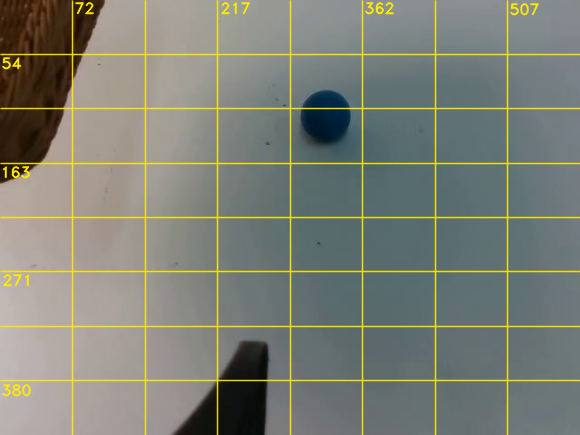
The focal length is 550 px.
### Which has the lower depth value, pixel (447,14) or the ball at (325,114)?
The ball at (325,114)

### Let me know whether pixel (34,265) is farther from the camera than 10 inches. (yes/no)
Yes

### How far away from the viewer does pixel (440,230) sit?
16.8 inches

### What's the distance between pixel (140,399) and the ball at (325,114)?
10.4 inches

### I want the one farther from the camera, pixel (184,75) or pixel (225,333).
Pixel (184,75)

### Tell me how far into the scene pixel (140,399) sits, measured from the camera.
15.5 inches

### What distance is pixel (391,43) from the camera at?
21.3 inches

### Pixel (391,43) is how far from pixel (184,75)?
8.2 inches

